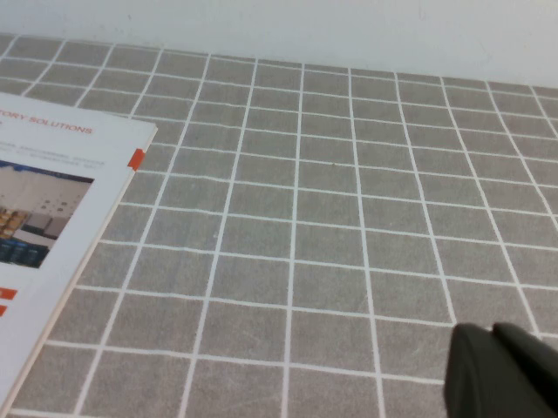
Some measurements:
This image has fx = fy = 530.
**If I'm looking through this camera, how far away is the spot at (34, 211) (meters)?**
0.350 m

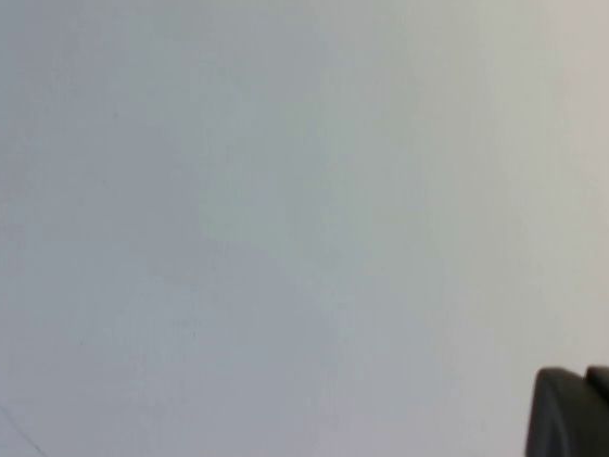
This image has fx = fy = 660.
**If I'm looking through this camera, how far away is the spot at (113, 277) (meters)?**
0.402 m

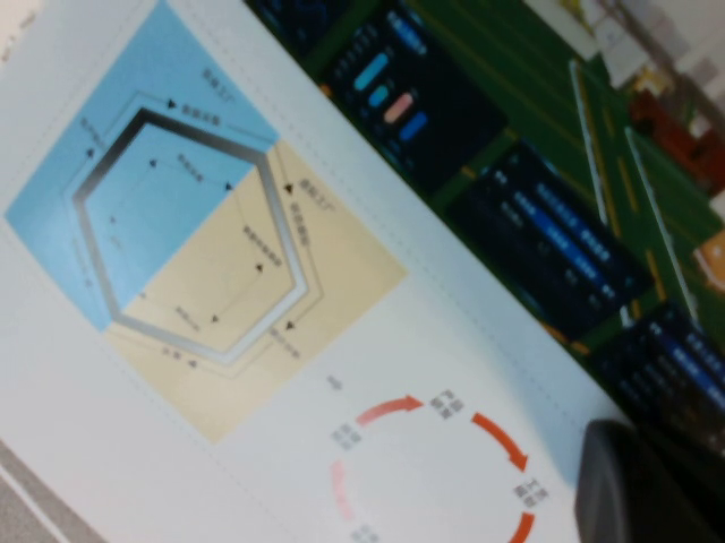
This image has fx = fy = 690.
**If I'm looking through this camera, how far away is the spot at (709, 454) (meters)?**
0.100 m

